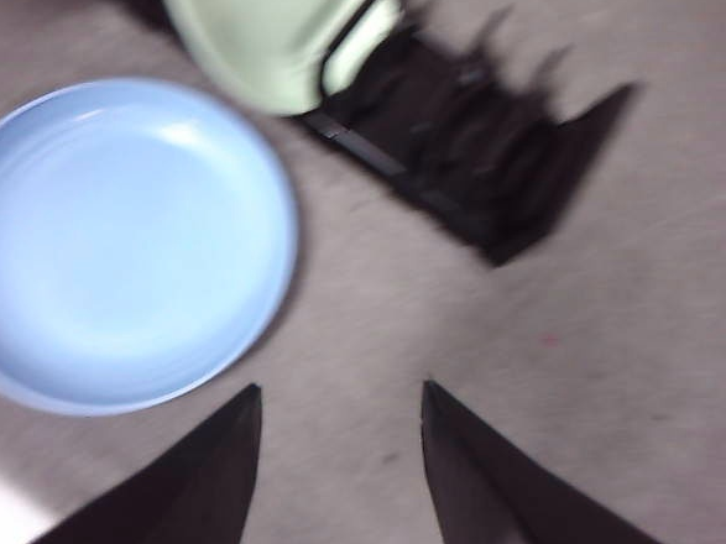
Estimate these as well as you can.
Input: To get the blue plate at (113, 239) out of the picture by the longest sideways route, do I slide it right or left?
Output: right
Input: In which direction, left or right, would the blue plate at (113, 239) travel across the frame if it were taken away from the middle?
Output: left
